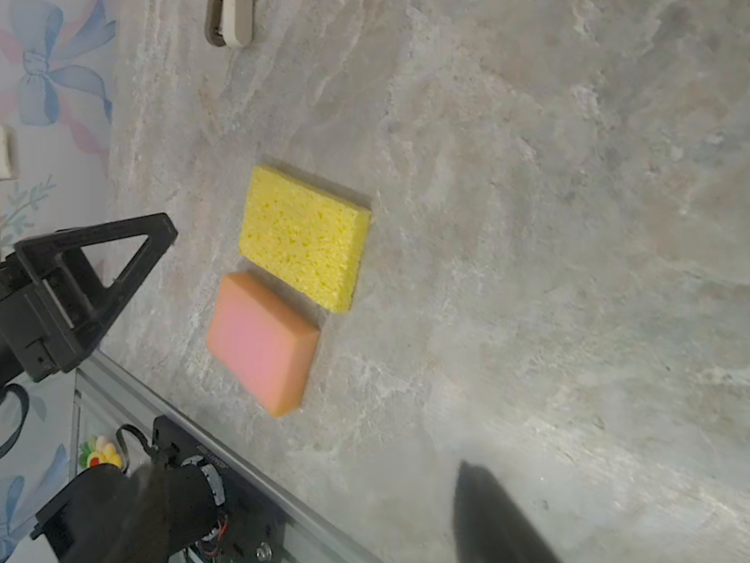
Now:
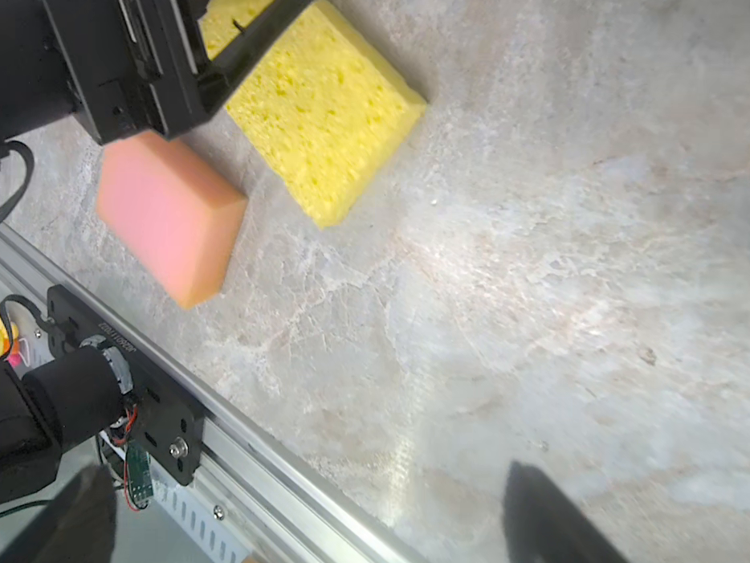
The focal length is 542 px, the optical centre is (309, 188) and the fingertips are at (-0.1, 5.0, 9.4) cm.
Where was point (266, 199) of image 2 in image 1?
[334, 329]
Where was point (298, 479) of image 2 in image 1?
out of view
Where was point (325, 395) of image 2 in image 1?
[383, 486]
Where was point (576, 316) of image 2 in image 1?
[550, 398]
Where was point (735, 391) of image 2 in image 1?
[656, 441]
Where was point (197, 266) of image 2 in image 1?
[284, 385]
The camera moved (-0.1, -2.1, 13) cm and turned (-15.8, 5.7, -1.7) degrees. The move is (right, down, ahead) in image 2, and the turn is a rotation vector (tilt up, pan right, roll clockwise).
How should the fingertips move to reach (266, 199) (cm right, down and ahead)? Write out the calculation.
In image 1: (334, 329)
Lens distortion: small, but non-square pixels can throw off triangulation
Depth: about 30.5 cm
Right of the camera = (x - centre x) * depth / focal length = (266 - 309) * 30.5 / 542 = -2.4 cm
Down from the camera = (y - centre y) * depth / focal length = (199 - 188) * 30.5 / 542 = 0.6 cm
From the fingertips = (right, down, depth) - fingertips = (-2.4, 0.6, 30.5) - (-0.1, 5.0, 9.4) = (-2.3, -4.4, 21.1) cm
Between the fingers? no
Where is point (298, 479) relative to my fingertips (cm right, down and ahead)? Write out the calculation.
In image 1: out of view, so can't triangulate
Depth: about 33.4 cm
Right of the camera: about -0.6 cm
Down from the camera: about 16.8 cm
From the fingertips = (right, down, depth) - fingertips = (-0.6, 16.8, 33.4) - (-0.1, 5.0, 9.4) = (-0.5, 11.8, 24.0) cm
Between the fingers? no
